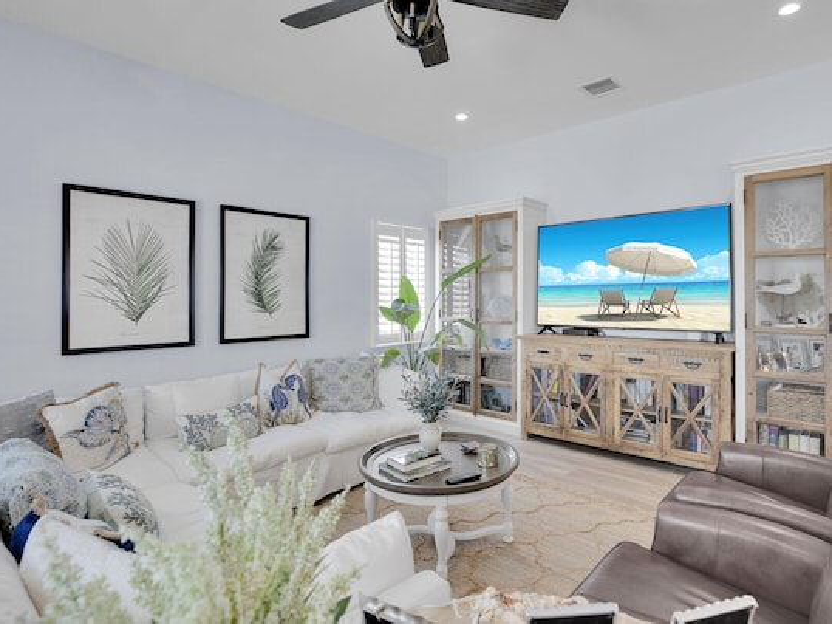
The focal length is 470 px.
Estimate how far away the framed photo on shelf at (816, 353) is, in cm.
304.7
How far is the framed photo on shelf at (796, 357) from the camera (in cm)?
312.5
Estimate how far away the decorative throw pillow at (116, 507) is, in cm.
144.3
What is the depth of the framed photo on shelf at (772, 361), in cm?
320.1
